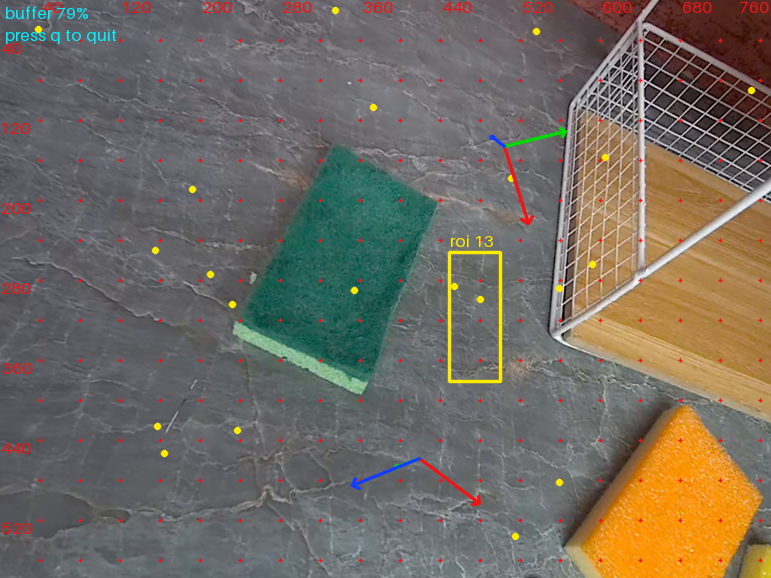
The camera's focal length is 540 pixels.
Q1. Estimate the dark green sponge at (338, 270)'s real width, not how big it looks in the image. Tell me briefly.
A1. To grasp the dark green sponge at (338, 270), the gripper must open about 6.6 cm.

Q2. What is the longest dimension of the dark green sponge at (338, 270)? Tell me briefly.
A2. The estimate for the length of the dark green sponge at (338, 270) is 11.7 cm.

